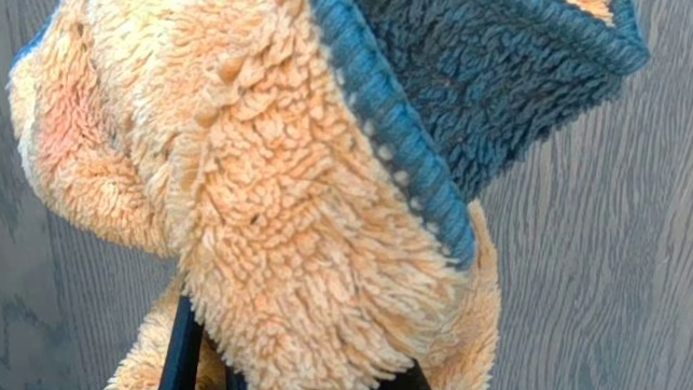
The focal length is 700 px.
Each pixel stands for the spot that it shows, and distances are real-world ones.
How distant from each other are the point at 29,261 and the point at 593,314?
38.3 cm

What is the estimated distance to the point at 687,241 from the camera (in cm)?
49.7

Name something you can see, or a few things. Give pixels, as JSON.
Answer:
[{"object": "orange cloth", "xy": [261, 145]}]

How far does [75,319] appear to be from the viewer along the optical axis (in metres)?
0.437

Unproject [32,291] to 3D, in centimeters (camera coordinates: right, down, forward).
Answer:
(-20.7, 6.2, 42.5)

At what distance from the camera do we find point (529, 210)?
47.0 centimetres

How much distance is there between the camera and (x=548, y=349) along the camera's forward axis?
51.1cm

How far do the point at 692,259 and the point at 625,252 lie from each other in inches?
1.77

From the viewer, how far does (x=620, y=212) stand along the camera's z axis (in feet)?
1.587

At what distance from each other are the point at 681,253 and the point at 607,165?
87 mm

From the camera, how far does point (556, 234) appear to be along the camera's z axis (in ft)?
1.577

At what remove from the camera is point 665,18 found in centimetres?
44.6

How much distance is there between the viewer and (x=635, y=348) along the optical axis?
0.521m

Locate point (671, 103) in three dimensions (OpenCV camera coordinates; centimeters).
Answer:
(19.1, -5.3, 46.5)
